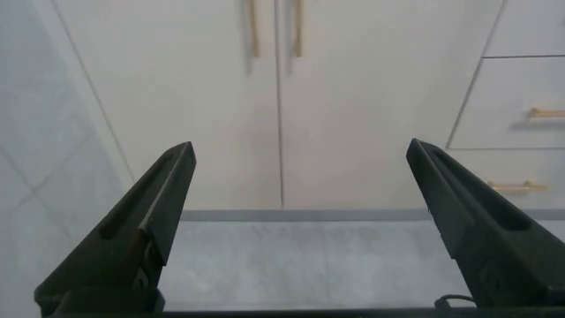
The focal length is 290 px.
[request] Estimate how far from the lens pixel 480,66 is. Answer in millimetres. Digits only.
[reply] 548
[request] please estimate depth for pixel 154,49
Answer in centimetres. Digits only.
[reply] 53.9
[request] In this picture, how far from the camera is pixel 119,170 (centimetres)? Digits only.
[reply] 72.0
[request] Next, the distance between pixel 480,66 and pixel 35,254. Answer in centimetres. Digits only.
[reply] 89.7
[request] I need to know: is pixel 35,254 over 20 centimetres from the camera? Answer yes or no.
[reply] Yes
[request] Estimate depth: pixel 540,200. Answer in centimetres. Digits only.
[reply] 76.9
